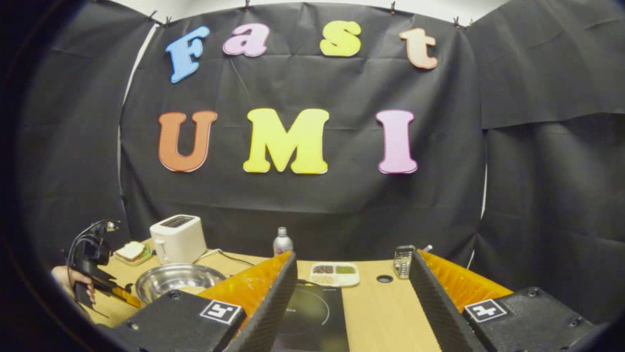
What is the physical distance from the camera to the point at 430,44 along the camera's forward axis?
83.8 cm

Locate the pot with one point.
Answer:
(176, 278)

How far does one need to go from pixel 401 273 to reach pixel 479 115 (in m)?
0.87

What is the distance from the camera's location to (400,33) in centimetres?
86.0

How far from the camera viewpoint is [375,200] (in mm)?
894

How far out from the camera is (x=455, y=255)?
2.764 feet

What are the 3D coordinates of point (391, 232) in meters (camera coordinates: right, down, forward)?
(0.332, 0.280, 0.890)

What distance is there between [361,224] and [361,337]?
22.98 inches

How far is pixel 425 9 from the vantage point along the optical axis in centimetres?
84.1

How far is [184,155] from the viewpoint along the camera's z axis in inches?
35.76

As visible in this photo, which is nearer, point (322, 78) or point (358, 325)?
point (358, 325)

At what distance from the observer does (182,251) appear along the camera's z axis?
63.8cm

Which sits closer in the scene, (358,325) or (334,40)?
(358,325)

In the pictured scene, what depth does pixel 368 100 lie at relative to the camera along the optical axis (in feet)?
2.92

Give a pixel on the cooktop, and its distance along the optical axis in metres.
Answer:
(310, 324), 0.387 metres

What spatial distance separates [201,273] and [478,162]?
1176mm

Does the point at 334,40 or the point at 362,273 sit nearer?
the point at 362,273

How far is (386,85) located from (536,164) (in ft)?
2.42

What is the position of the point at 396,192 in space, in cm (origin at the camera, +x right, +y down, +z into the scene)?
(34.4, 7.8, 88.3)
